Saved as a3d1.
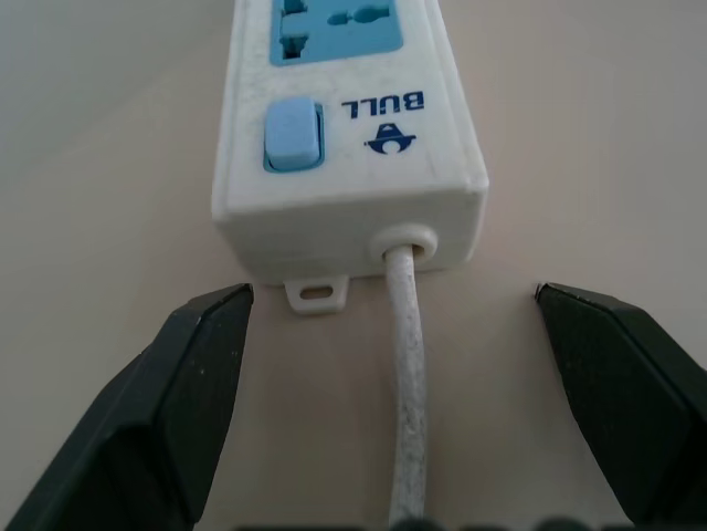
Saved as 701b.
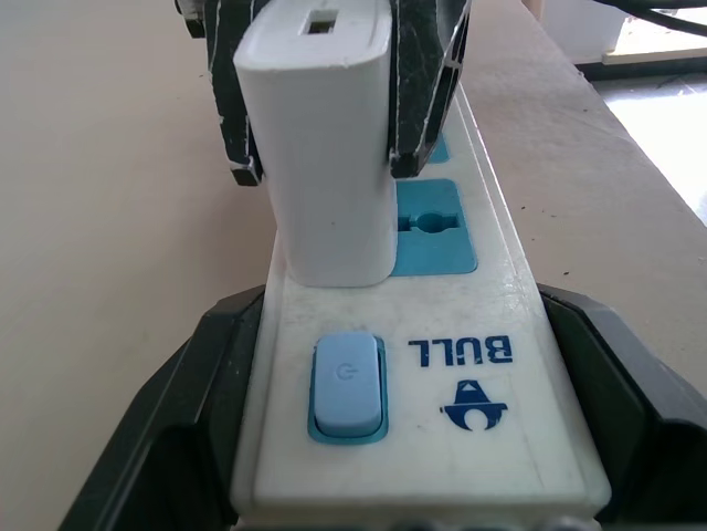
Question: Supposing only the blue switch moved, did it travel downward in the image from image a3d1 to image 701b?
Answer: Yes.

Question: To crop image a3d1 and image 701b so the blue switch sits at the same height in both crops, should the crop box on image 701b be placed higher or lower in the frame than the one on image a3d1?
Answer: Lower.

